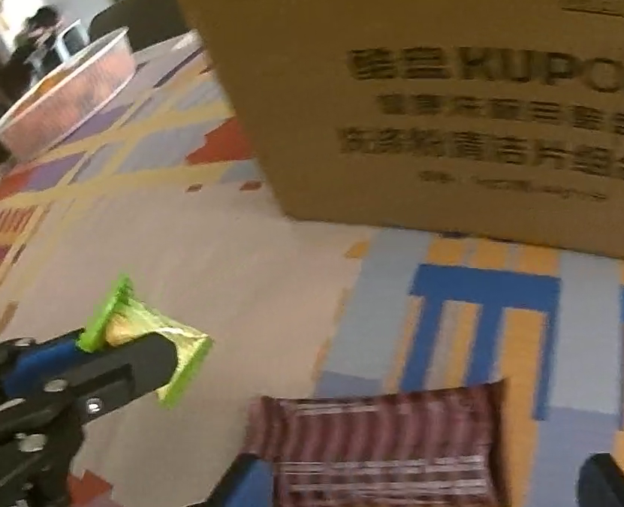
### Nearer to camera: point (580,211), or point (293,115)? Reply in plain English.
Point (580,211), it seems.

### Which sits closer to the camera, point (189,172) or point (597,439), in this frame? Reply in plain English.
That would be point (597,439).

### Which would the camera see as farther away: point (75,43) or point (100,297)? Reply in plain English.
It's point (75,43).

